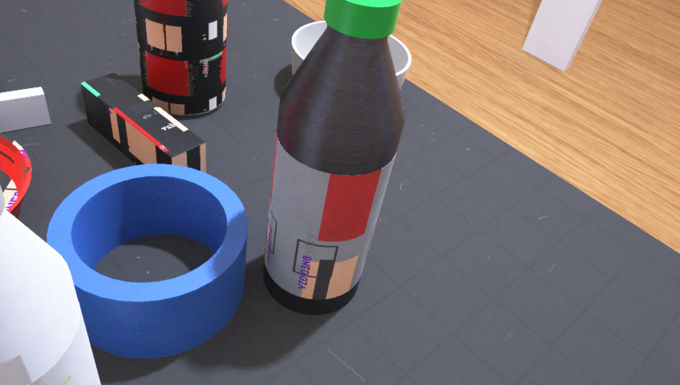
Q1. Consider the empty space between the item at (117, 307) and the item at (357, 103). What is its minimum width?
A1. 1.1 centimeters

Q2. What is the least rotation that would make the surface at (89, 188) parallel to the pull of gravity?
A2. 90 degrees

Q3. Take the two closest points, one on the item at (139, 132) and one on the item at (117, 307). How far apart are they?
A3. 2.2 centimeters

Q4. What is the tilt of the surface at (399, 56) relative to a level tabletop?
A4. 85 degrees

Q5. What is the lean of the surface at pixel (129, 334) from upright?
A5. 0 degrees

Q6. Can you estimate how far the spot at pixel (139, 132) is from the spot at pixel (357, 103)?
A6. 18.9 centimeters

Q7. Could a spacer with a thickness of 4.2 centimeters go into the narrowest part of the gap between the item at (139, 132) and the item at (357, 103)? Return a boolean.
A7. true

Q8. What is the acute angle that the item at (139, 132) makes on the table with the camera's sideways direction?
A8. 41 degrees

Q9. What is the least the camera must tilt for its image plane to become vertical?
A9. 41 degrees

